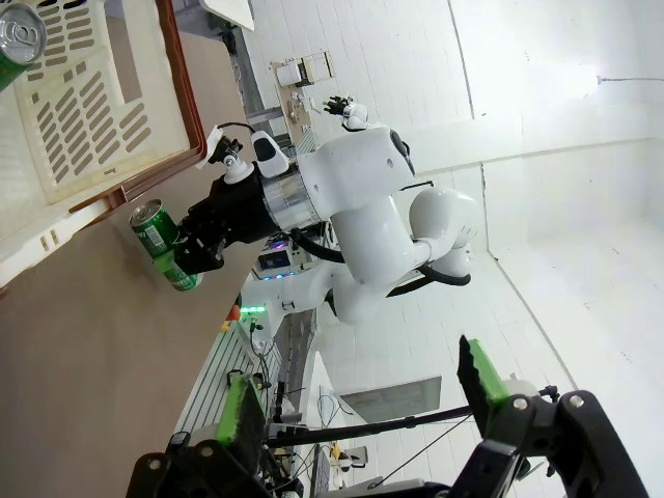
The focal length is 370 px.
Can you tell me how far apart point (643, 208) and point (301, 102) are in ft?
14.287

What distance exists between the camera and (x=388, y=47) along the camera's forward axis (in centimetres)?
307.8

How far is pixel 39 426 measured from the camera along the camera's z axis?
249mm

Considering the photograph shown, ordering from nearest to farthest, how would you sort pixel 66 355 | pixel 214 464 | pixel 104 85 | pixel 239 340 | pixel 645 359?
pixel 214 464 < pixel 104 85 < pixel 66 355 < pixel 239 340 < pixel 645 359

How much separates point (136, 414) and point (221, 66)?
817mm

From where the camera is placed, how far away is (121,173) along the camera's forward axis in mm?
300

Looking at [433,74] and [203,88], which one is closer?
[203,88]

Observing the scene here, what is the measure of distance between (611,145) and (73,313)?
475.0cm

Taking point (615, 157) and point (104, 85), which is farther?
point (615, 157)

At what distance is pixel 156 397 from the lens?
454 mm

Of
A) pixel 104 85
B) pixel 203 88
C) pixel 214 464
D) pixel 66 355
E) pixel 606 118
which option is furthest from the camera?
pixel 606 118

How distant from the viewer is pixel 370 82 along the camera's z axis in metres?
3.264

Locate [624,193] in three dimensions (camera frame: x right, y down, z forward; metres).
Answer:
(3.476, -0.909, 3.583)

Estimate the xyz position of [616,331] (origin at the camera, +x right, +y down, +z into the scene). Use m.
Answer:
(2.458, 0.563, 2.651)

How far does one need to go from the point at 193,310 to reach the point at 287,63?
2.216 meters

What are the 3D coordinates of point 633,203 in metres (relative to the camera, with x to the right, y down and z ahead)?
(3.687, -0.804, 3.628)

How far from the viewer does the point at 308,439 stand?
939 millimetres

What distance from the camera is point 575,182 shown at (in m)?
3.585

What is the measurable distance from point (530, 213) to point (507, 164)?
25.87 inches

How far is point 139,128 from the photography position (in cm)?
28.9

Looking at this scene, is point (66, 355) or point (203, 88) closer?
point (66, 355)

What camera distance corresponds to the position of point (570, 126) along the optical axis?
3283mm

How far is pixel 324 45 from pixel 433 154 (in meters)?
1.520
